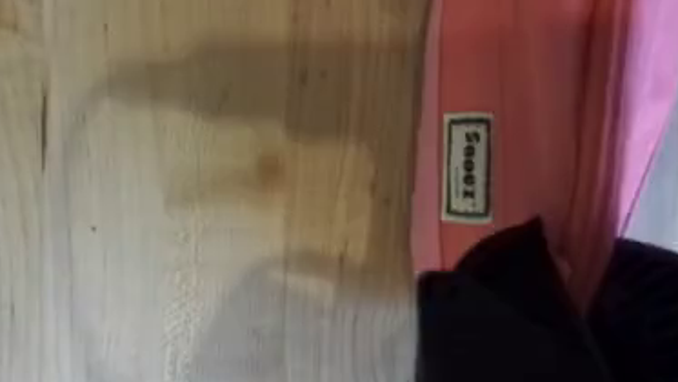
Distance of point (x=182, y=208) from the lens, in cm? A rough figure will do. Write numbers in words.
=> twenty-seven centimetres
Point (x=49, y=302) or point (x=475, y=204), farther from camera?
=> point (x=49, y=302)
What's the depth to point (x=228, y=219), in cm? A rough figure will do. Write numbers in words.
=> twenty-seven centimetres
Could you estimate how far point (x=228, y=362) is from the camera, in cm? A rough figure will do. Write numbers in words.
=> twenty-seven centimetres
